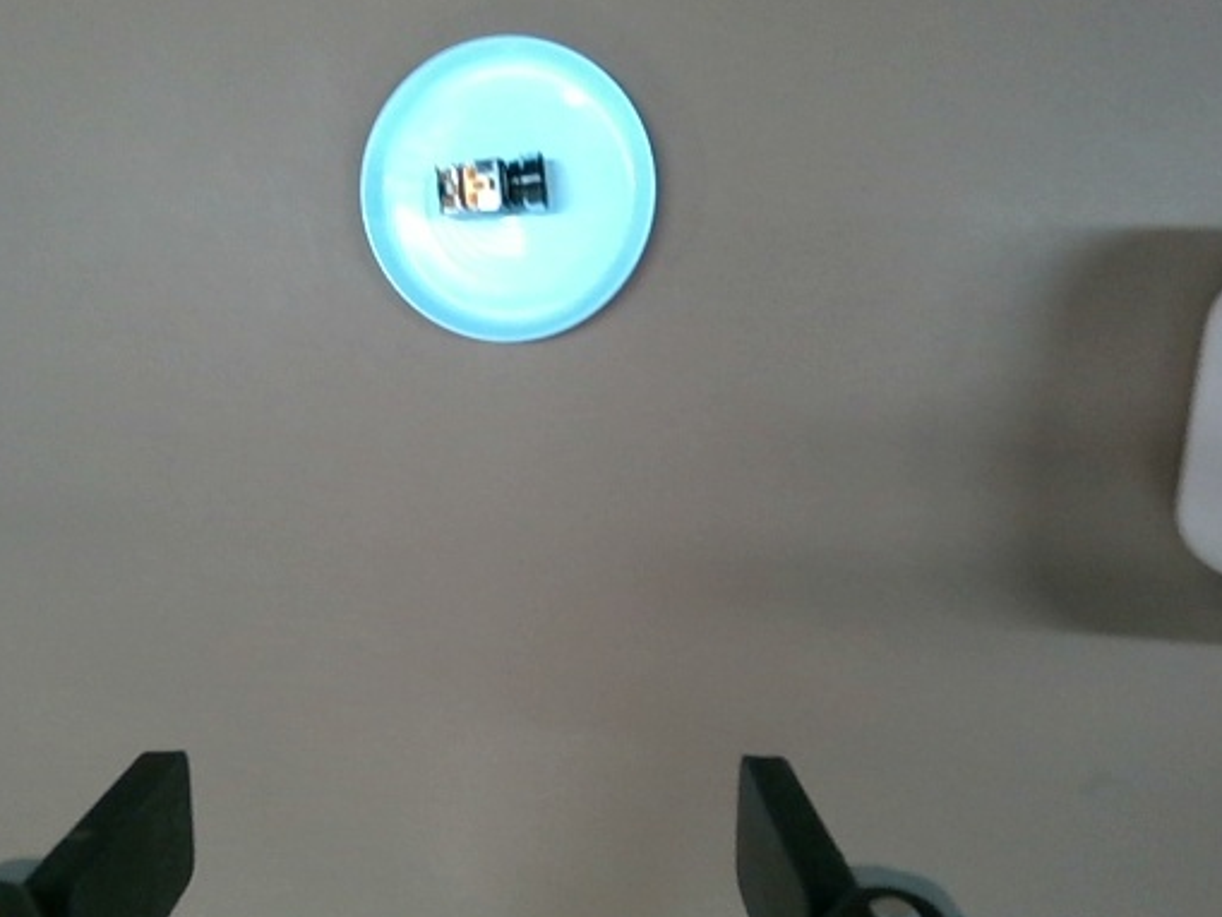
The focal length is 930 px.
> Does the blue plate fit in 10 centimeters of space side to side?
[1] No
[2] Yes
1
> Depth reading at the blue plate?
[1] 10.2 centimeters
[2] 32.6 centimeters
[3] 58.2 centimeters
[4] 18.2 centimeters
3
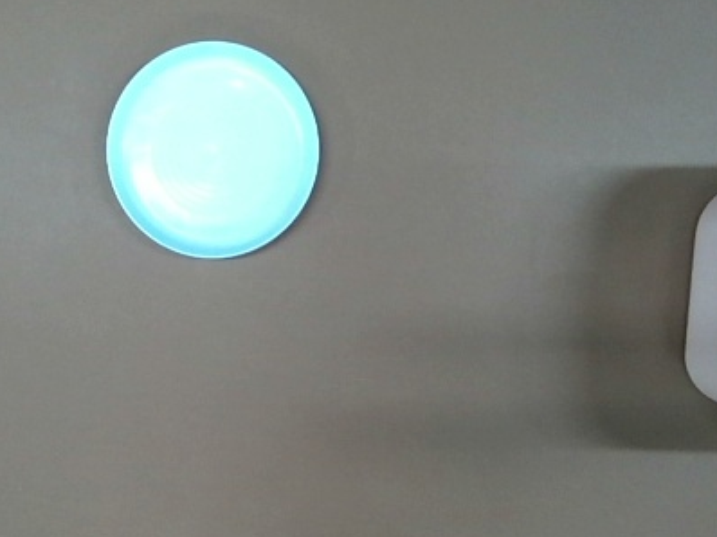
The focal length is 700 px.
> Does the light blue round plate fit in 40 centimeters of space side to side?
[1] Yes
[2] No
1
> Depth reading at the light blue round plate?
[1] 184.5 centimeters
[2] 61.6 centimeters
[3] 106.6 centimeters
2
